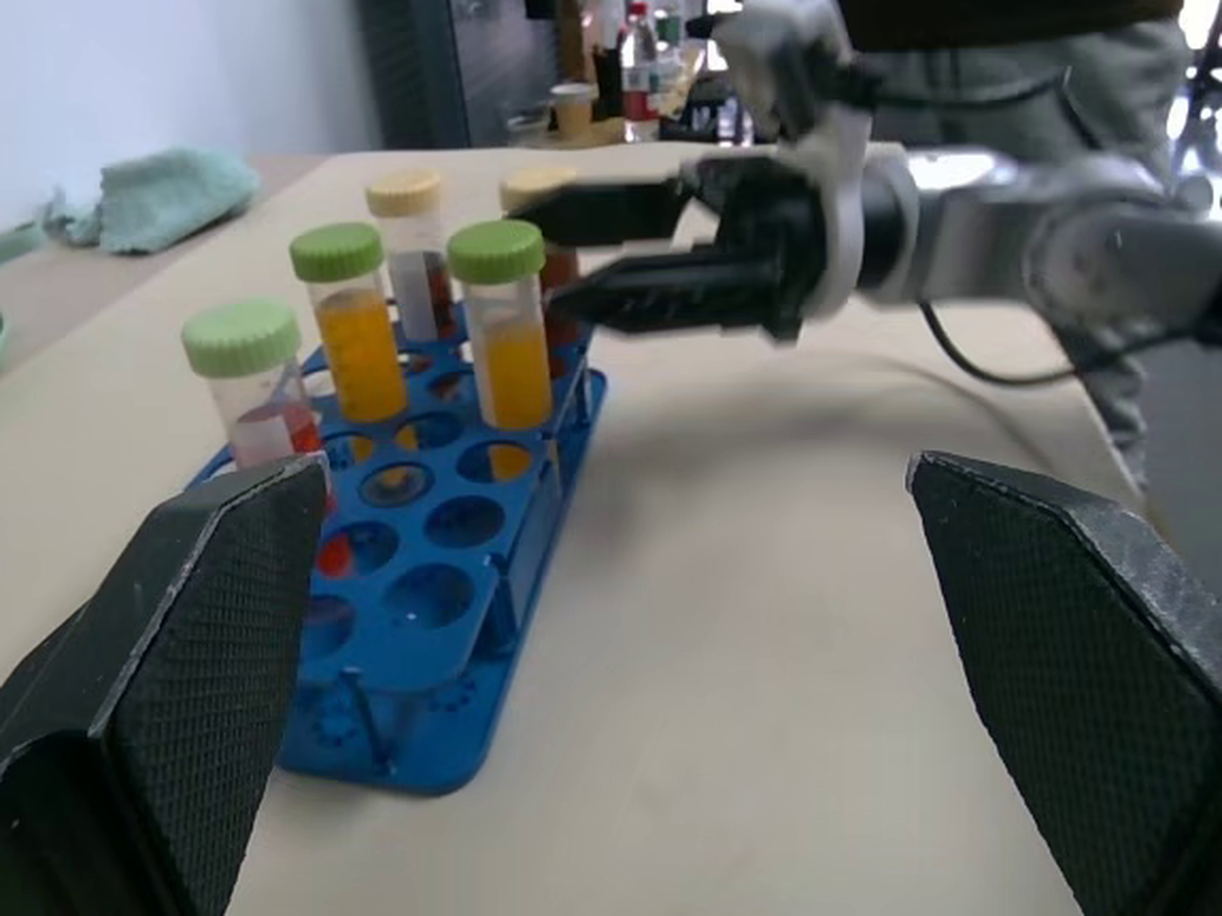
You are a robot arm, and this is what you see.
To slide the pale green cap near 236,341 to the nearest side edge of the photo, which way should it move, right or left?
Answer: left
If this photo were rotated 180 degrees, would the pale green cap near 236,341 end up to the right or left of the yellow test tube?
Answer: right
